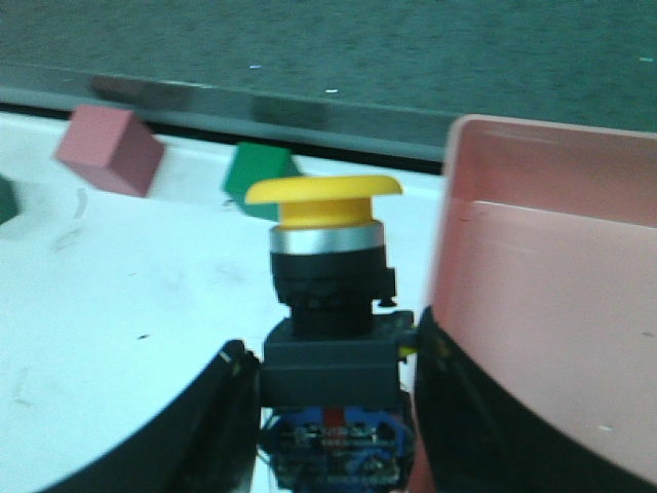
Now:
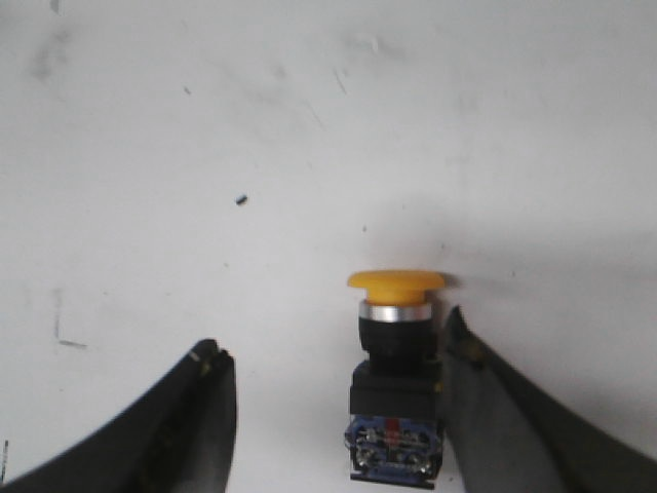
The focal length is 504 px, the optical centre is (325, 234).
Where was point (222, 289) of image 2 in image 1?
[115, 385]
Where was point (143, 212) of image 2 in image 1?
[87, 333]
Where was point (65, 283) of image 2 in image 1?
[30, 368]
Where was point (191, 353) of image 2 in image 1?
on the gripper
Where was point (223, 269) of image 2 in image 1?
[119, 374]
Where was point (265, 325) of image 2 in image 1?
[132, 410]
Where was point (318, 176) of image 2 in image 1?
[184, 330]
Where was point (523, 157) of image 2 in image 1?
hidden
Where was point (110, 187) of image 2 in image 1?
[74, 316]
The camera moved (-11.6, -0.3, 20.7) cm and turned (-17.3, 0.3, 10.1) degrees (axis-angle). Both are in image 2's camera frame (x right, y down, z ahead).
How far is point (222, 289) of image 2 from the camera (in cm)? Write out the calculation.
Same point in image 1: (115, 385)
Lens distortion: small
Without the rotation = (115, 385) rotated by (17.3, -0.3, -10.1) degrees = (138, 262)
Shift in x = 138 - 222 = -84 px
Pixels from centre = 138 - 325 = -187 px
Depth = (focal length * move right - pixels from centre * move ahead) / shift = (504 * (-11.6) - (-187) * 20.7) / (-84) = (-5846.4 - (-3870.9)) / (-84) = -1975.5 / (-84) = 23.5 cm
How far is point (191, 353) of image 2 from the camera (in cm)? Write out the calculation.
Same point in image 1: it moves with the camera, so can't triangulate
Estimated depth ~ 10.5 cm
